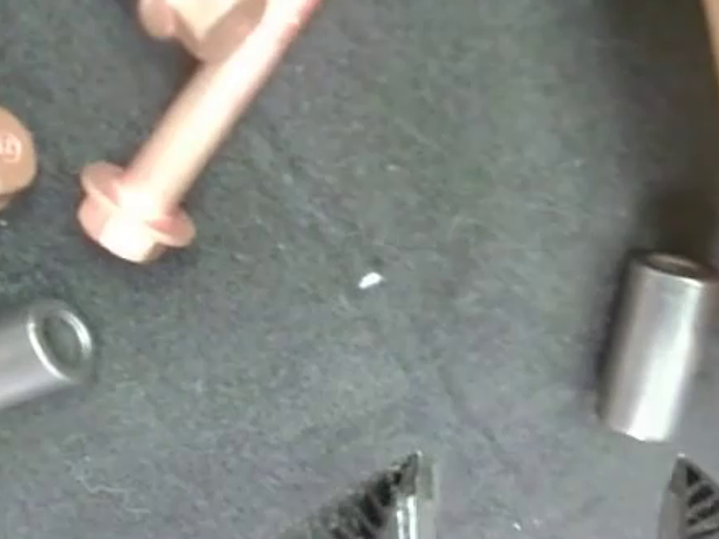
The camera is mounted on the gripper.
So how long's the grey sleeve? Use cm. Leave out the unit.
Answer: 4.1
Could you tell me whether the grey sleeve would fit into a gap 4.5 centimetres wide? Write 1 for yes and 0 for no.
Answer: 1
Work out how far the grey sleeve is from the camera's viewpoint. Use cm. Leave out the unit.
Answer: 16.1
